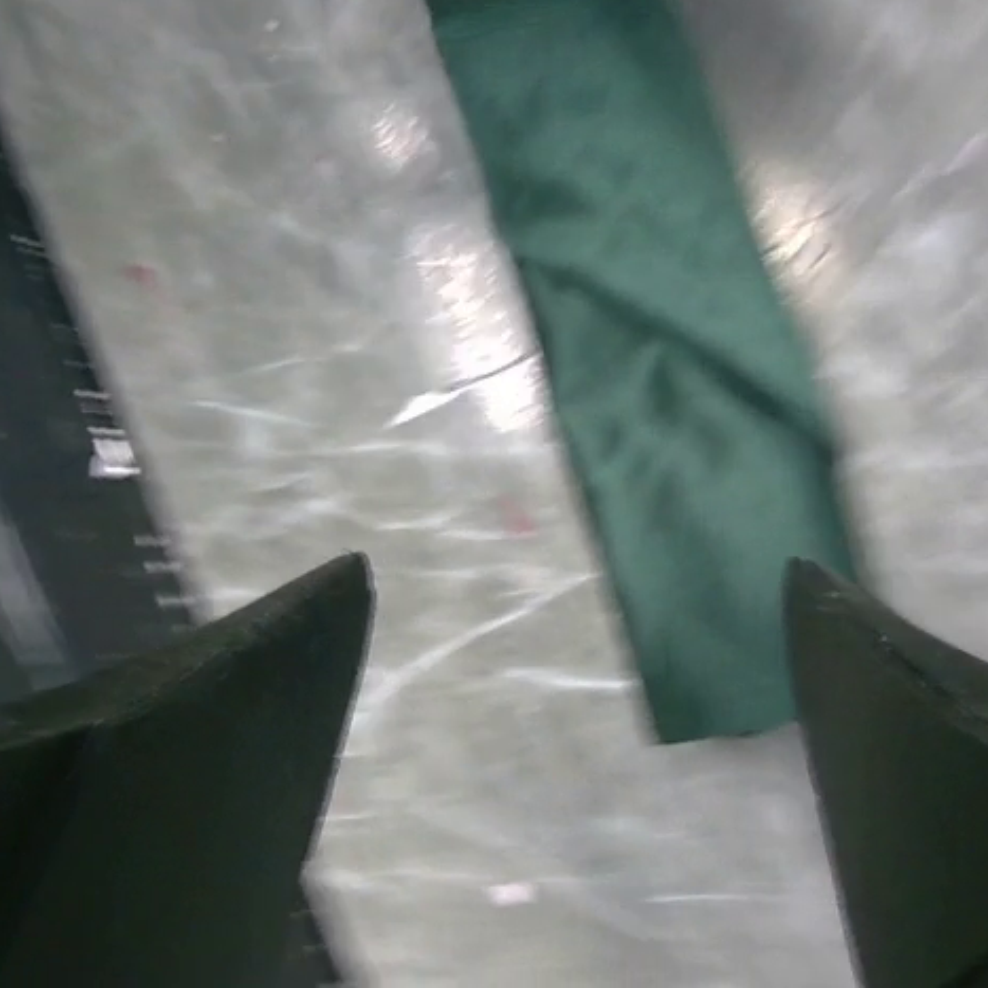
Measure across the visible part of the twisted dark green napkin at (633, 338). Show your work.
Actual size: about 7.4 cm
Endpoints: (549, 365), (775, 294)
Apparent size = sqrt((775 - 549)^2 + (365 - 294)^2) = 237 px
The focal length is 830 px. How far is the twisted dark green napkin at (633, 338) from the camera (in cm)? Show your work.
Distance = focal length * actual size / apparent size = 830 * 7.4 / 237 = 25.9 cm
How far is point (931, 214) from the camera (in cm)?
25.9
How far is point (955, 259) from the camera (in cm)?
25.9
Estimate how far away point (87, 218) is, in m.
0.316
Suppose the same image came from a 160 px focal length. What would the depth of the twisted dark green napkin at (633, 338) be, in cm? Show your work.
Distance = focal length * actual size / apparent size = 160 * 7.4 / 237 = 5.0 cm
